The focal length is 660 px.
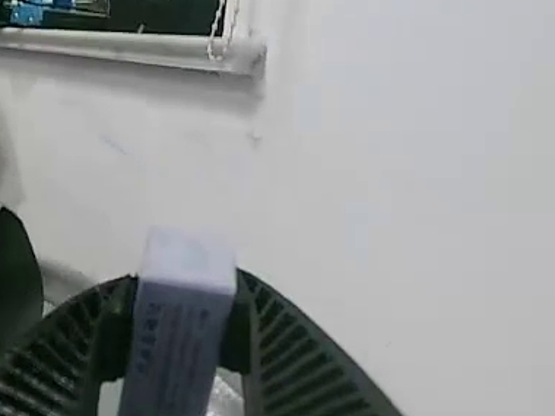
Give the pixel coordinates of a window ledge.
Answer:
(102,45)

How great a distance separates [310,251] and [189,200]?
0.174 meters

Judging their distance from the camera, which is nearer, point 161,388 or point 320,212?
point 161,388

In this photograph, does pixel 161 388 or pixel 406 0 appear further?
pixel 406 0

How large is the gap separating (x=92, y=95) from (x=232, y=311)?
2.523 ft

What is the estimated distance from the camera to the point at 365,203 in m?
0.538

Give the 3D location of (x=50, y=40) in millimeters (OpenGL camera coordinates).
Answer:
(-317, 235, -885)

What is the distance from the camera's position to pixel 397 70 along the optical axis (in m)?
0.513

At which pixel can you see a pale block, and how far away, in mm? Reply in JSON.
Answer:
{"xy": [168, 359], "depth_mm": 122}

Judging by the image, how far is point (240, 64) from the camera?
0.622m

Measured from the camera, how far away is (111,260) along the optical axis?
2.644 feet

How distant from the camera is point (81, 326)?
0.107 metres

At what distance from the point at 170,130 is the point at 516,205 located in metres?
0.389

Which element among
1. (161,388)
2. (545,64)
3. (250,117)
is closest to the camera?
(161,388)

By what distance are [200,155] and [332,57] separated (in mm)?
192

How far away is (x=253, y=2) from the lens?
0.622m

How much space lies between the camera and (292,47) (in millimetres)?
587

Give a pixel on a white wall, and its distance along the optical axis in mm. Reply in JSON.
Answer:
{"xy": [469, 97], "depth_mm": 475}

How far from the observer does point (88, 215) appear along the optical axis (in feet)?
2.765

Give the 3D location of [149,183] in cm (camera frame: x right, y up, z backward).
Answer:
(-14.6, 2.8, -74.6)
